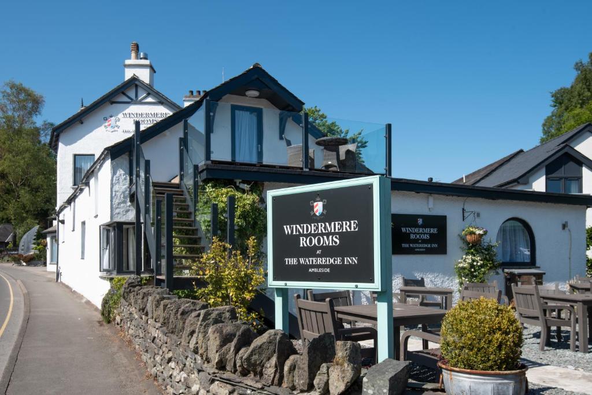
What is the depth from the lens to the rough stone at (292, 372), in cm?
430.9
